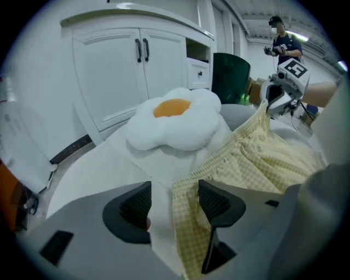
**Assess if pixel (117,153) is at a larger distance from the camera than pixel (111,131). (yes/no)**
No.

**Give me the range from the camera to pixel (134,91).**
It's about 33.6 centimeters away.

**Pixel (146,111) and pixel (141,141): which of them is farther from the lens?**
Pixel (146,111) is the farther one.

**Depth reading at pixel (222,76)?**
Looks like 82.9 centimeters.

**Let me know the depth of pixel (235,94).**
95.1 centimeters.

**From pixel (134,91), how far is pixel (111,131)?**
21.4 centimeters

